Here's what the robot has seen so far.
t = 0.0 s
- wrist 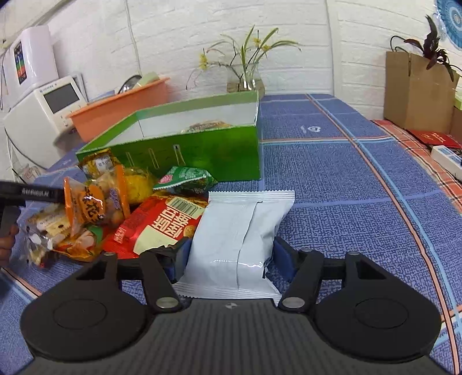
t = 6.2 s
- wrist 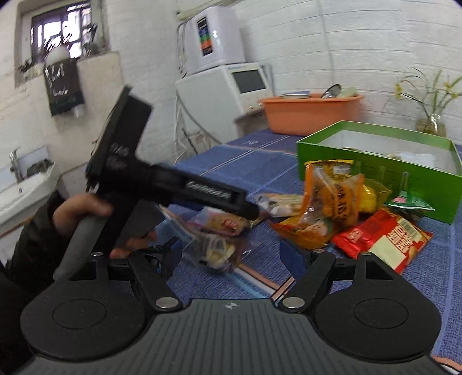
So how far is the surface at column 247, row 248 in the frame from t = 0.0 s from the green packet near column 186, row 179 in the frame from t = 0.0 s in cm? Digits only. 10.7
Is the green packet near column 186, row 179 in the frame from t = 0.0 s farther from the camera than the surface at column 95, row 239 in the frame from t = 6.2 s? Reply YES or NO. YES
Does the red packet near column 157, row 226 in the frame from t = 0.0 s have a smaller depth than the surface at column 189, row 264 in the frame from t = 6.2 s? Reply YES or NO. YES
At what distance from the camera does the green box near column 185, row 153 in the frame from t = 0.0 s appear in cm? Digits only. 24.5
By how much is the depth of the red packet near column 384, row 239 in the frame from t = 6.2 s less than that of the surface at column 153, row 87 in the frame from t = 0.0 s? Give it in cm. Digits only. 34.4
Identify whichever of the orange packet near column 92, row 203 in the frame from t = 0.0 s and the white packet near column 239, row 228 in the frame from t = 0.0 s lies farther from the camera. orange packet
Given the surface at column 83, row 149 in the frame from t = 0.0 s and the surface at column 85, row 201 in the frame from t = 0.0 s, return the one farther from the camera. surface at column 83, row 149 in the frame from t = 0.0 s
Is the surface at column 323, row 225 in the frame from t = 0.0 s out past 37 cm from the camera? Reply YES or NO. NO
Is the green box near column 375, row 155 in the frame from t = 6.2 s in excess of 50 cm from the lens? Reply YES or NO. NO
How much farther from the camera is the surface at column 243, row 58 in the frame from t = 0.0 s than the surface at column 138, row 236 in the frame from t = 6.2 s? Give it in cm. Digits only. 32.0
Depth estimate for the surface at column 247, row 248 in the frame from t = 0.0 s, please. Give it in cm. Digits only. 11.8
